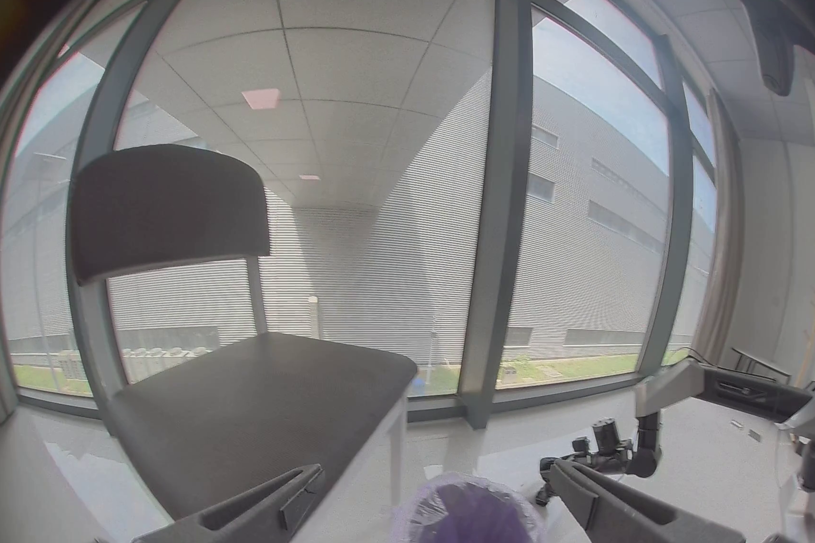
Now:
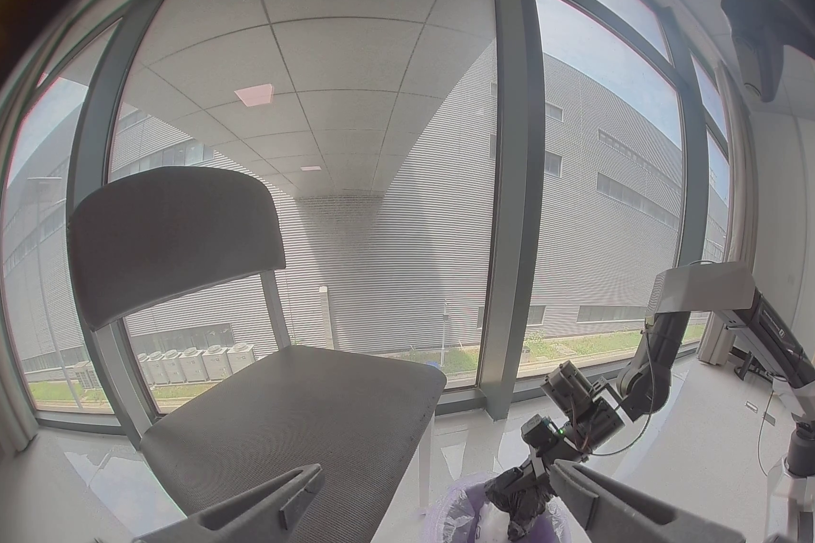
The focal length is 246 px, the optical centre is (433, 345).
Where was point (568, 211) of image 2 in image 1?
[554, 235]
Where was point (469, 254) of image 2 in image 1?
[457, 271]
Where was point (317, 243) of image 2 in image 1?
[310, 253]
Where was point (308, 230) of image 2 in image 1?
[302, 240]
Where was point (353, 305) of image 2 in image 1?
[340, 311]
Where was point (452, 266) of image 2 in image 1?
[441, 285]
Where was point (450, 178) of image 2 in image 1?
[441, 197]
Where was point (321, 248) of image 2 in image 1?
[314, 259]
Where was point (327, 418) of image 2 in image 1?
[291, 390]
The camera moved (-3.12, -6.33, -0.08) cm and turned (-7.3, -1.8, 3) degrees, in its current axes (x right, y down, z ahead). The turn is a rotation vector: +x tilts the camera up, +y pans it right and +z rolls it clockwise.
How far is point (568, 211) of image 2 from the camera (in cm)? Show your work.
Same point in image 1: (554, 235)
Lens distortion: too large to triangulate
Depth by eye ≈ 80.3 cm
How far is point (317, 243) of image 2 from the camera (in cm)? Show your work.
Same point in image 1: (310, 253)
Lens distortion: too large to triangulate
Depth by eye ≈ 63.3 cm
